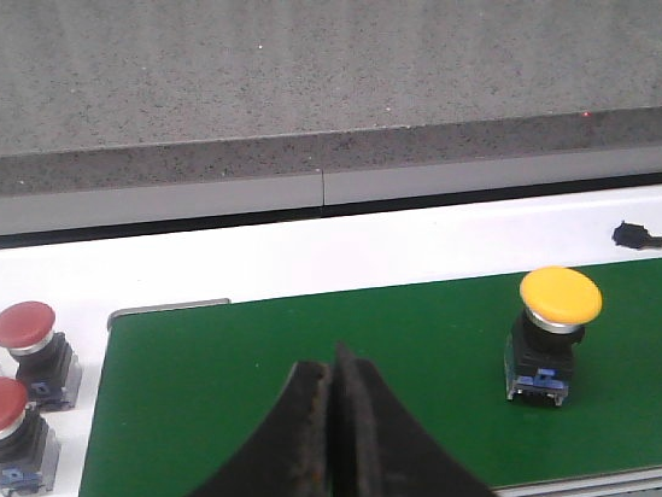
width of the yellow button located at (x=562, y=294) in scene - 0.040 m
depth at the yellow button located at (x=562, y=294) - 0.313 m
